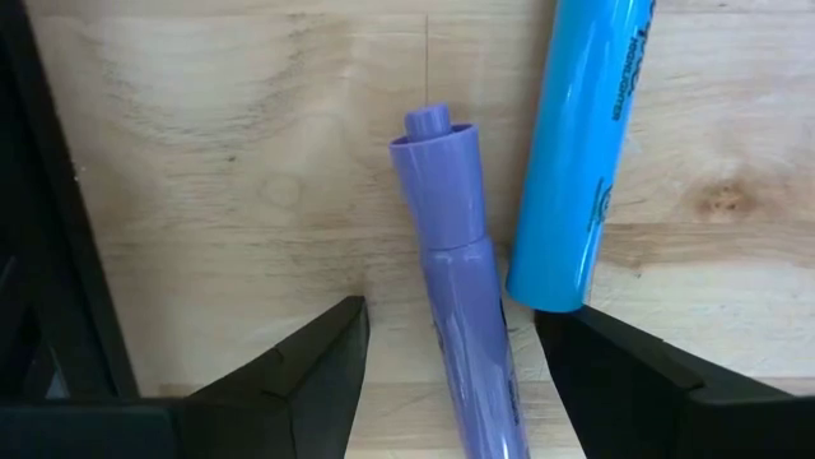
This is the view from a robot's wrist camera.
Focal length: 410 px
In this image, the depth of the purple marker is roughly 8.0 centimeters.
